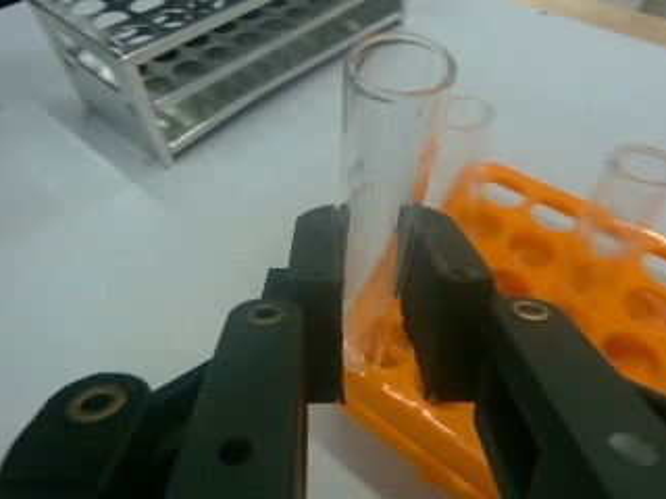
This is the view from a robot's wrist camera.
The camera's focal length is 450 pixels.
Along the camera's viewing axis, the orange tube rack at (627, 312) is 156 millimeters out.
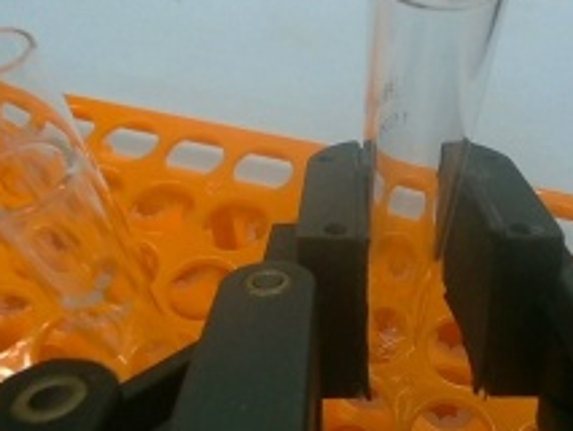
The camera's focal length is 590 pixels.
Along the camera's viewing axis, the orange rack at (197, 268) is 160 millimeters out.
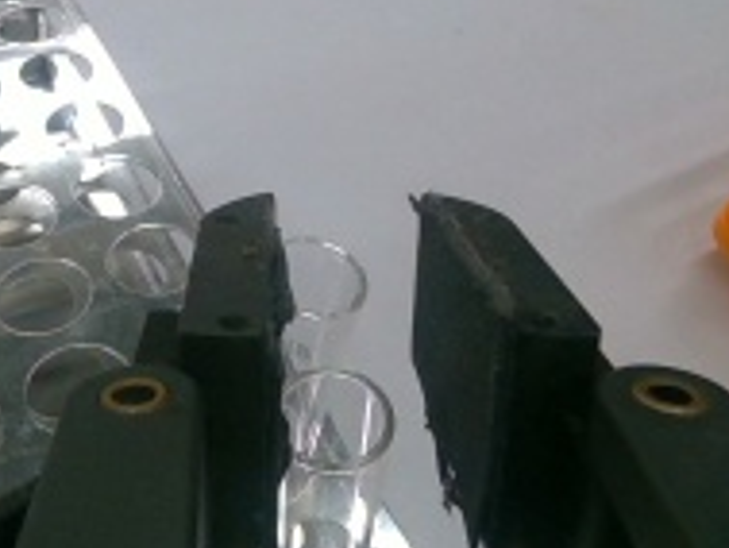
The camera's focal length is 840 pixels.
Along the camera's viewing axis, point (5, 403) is 139 millimeters out.
